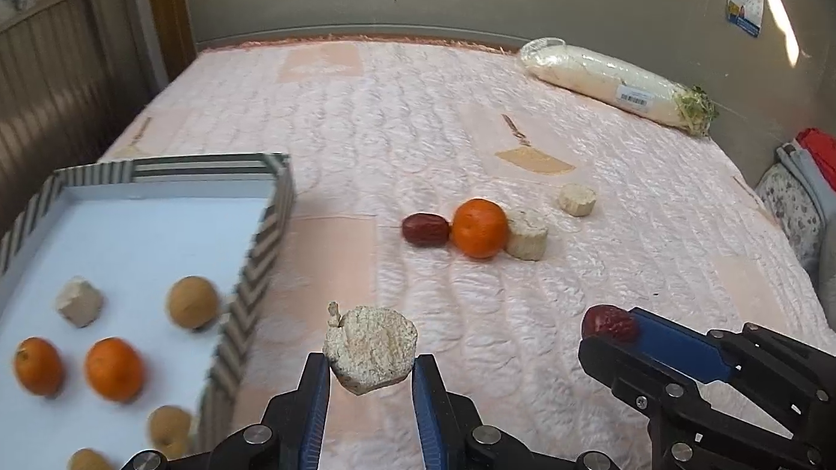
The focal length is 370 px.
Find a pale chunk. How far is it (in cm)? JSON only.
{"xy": [369, 349], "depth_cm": 11.9}
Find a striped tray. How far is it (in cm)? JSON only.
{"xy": [259, 247], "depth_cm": 17.8}
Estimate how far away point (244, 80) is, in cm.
39.0
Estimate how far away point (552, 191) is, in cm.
25.9
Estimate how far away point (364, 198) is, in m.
0.244
